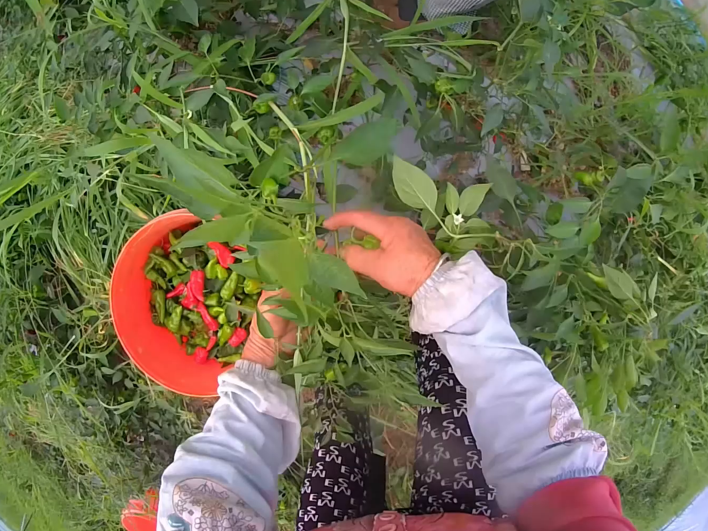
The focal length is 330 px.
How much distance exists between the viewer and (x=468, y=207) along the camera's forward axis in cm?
34.5

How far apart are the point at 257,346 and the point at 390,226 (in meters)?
0.201

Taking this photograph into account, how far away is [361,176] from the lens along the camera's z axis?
70.5 cm

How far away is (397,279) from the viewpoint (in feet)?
1.000

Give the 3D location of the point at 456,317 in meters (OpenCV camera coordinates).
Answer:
(0.090, 0.046, 0.276)

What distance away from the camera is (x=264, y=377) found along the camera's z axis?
33.5 centimetres

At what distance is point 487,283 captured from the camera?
0.280 metres

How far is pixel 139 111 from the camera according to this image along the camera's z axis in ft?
1.228

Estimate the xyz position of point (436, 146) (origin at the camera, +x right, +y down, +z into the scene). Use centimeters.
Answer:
(14.3, -21.2, 53.4)

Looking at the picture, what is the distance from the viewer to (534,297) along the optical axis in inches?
15.41

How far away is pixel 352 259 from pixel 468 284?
0.372 ft

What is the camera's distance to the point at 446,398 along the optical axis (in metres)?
0.413

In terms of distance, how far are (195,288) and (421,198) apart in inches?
15.95

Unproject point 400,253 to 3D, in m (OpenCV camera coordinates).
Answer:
(0.043, -0.011, 0.303)

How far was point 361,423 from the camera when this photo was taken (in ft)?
1.765
